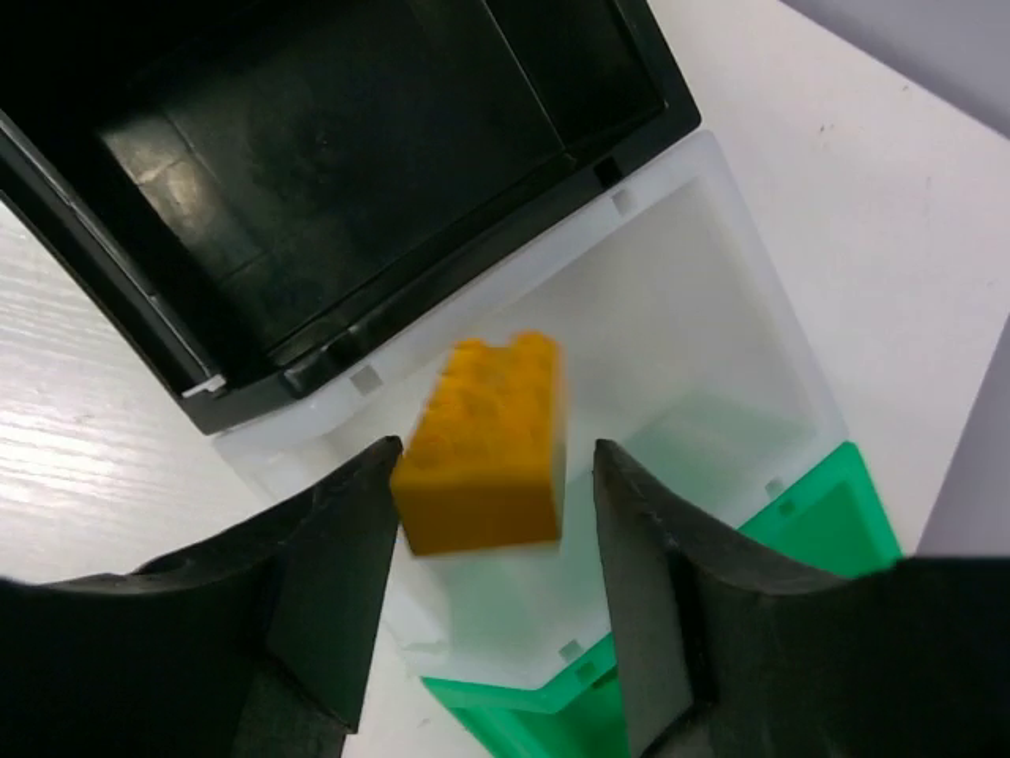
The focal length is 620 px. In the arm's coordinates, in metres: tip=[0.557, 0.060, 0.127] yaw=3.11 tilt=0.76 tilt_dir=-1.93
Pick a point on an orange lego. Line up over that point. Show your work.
Orange lego: at (478, 477)
Where the gripper would land: (495, 452)
Error right in the image: about -0.010 m
Error up in the image: about 0.004 m
Image right, in the arm's axes = (cos(yaw), sin(yaw)) = (cos(3.11), sin(3.11)) = (-1.000, 0.032)
Image up, in the arm's axes = (-sin(yaw), cos(yaw)) = (-0.032, -1.000)
Move = error right * image right + error up * image up = -0.010 * (-1.000, 0.032) + 0.004 * (-0.032, -1.000) = (0.010, -0.004) m
Goal = tip + move = (0.557, 0.060) + (0.010, -0.004) = (0.567, 0.056) m
Length of the move = sqrt(0.010^2 + (-0.004)^2) = 0.011 m
Lined up already (within 0.02 m)? 0.011 < 0.02, so yes
